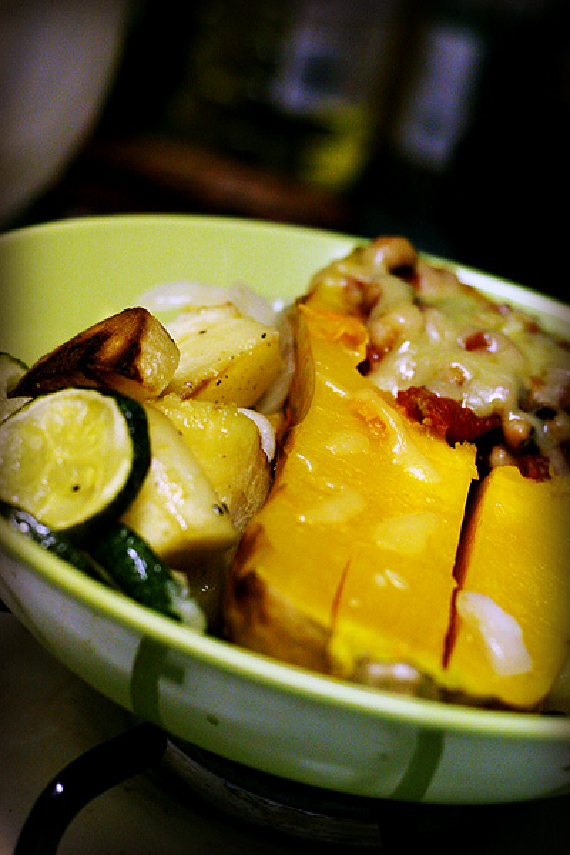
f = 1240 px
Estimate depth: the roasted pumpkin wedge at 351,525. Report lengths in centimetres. Estimated at 30 centimetres.
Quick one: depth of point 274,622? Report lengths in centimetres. That's 28 centimetres.
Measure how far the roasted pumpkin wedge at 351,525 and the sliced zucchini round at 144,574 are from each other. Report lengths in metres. Estimated: 0.05 metres.
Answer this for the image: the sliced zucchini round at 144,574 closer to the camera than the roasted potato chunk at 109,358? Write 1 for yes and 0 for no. 1
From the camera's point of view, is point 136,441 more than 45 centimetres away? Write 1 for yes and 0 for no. 0
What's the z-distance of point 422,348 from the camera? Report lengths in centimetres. Maybe 37 centimetres.
